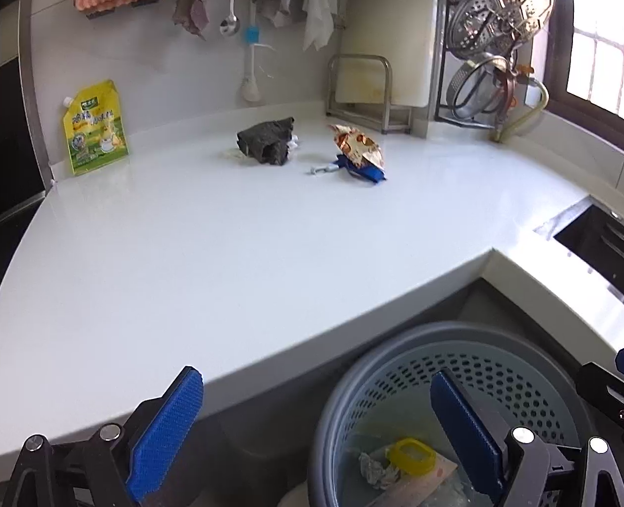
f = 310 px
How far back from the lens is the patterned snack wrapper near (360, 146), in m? Looks like 0.401m.
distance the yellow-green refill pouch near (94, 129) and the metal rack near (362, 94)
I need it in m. About 0.567m apart.
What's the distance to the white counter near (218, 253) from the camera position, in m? About 0.239m.
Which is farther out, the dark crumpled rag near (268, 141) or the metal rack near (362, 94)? The metal rack sits farther back.
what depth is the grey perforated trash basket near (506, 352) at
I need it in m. 0.254m or so.
